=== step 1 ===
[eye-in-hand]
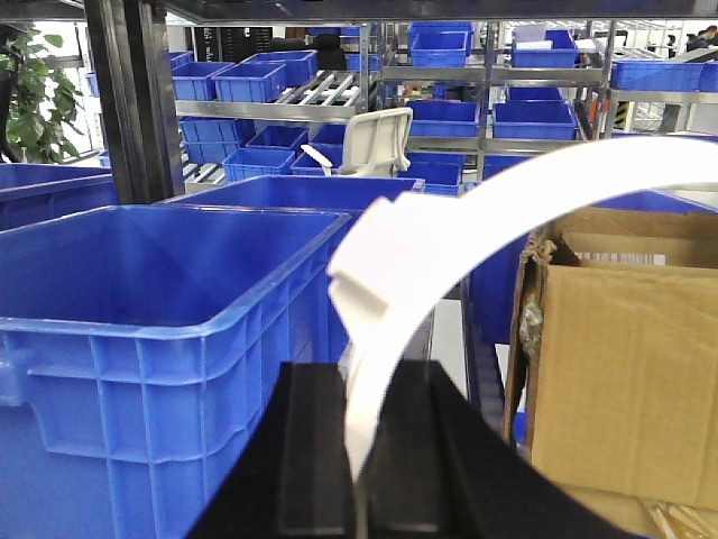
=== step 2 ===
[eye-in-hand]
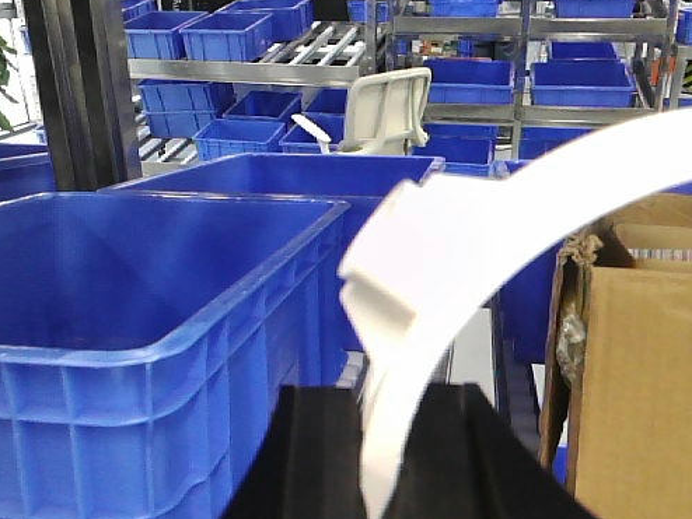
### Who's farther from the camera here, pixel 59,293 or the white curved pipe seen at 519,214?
Pixel 59,293 is the more distant one.

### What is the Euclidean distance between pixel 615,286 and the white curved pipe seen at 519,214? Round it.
Somewhere around 29 cm.

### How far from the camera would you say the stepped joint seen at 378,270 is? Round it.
Looks like 11 cm.

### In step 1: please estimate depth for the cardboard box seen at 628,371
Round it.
About 37 cm from the camera.

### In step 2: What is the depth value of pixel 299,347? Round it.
Approximately 54 cm.

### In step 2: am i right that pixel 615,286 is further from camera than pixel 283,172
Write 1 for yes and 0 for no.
0

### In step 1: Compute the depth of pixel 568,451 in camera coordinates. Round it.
About 39 cm from the camera.

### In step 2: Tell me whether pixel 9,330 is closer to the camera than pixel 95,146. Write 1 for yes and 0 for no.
1

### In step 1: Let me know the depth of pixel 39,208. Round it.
I'd estimate 91 cm.

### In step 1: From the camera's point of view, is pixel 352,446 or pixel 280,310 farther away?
That would be pixel 280,310.

